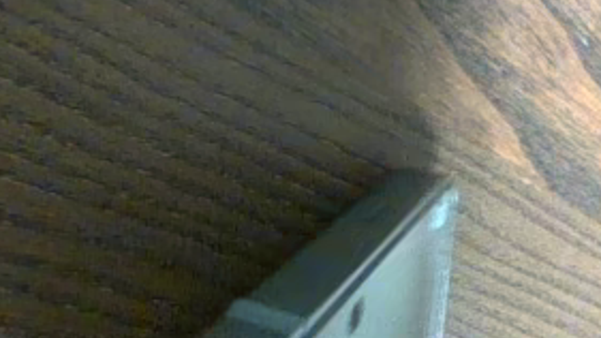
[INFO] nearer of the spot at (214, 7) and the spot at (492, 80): The spot at (214, 7).
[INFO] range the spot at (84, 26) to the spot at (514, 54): 69 mm.
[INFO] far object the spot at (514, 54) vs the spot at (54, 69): The spot at (514, 54).
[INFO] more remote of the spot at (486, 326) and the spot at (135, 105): The spot at (486, 326).
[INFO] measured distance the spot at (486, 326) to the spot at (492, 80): 48 mm.
